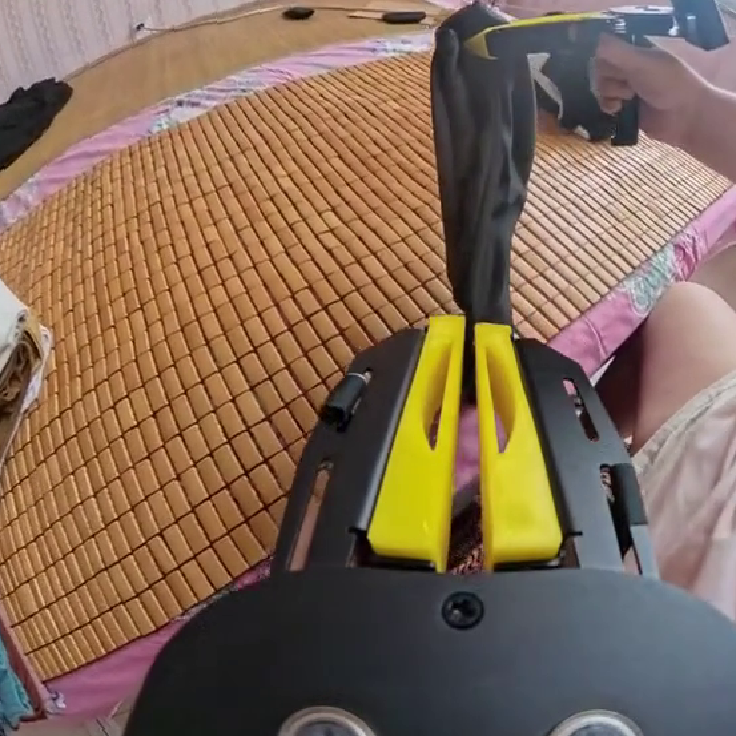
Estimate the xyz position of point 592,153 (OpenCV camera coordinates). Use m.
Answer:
(0.440, -0.438, 0.579)

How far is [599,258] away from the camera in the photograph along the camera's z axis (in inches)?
18.37

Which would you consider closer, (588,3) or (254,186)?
(254,186)

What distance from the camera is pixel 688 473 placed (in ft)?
0.794

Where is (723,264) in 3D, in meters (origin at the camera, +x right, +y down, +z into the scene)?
(1.518, -0.418, 1.069)

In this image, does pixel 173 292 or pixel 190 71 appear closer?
pixel 173 292

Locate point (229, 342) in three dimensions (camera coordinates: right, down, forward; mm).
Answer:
(-172, -27, 457)

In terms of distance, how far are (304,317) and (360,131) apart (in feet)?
1.394

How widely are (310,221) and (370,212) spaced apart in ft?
0.301

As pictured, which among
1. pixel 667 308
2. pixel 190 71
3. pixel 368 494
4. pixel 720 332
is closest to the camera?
pixel 368 494

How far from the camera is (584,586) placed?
0.047m

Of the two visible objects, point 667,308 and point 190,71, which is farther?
point 190,71

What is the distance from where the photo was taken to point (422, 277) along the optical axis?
47.7 cm

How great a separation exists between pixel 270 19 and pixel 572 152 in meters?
1.293

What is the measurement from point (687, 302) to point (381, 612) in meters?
0.588

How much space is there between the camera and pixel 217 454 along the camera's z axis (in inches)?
15.83

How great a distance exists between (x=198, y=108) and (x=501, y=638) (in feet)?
3.420

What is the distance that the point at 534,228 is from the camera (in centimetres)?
49.8

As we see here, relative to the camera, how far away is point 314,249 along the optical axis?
0.511m

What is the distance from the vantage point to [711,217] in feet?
1.646

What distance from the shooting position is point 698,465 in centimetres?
23.8

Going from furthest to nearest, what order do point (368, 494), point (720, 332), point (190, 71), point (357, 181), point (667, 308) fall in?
point (190, 71) > point (357, 181) > point (667, 308) > point (720, 332) > point (368, 494)

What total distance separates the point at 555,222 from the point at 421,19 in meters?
1.085
